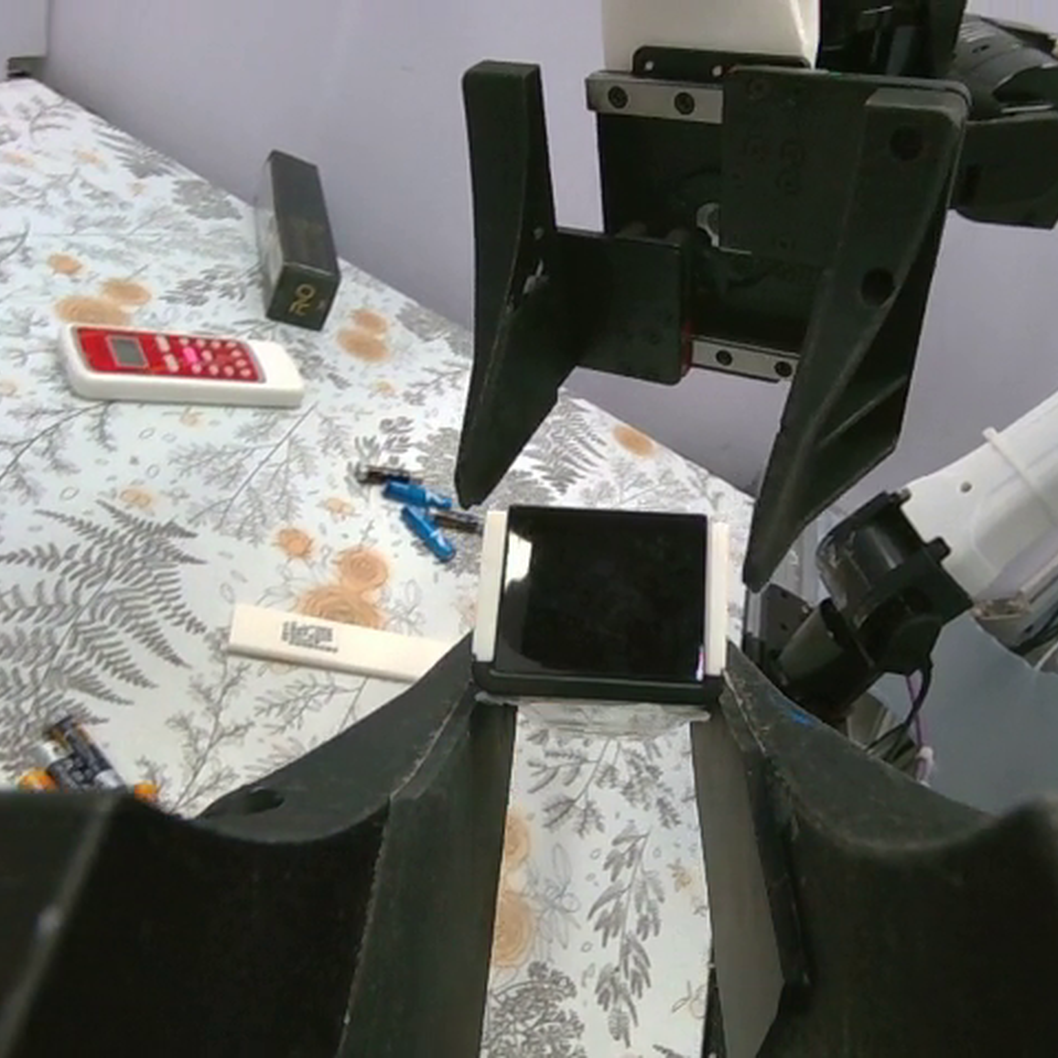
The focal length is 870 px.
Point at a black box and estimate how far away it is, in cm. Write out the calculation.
Pixel: (300, 241)
Opposite edges: (259, 243), (332, 236)
Size in pixels = √((332 - 259)² + (243 - 236)²) = 73 px
True size ≈ 5.4 cm
Depth = focal length × true size / size in pixels = 870 × 5.4 / 73 = 64.4 cm
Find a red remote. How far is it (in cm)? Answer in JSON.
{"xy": [175, 362], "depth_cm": 50.6}
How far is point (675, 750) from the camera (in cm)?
49.8
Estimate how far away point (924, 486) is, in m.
0.51
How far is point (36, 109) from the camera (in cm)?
67.4
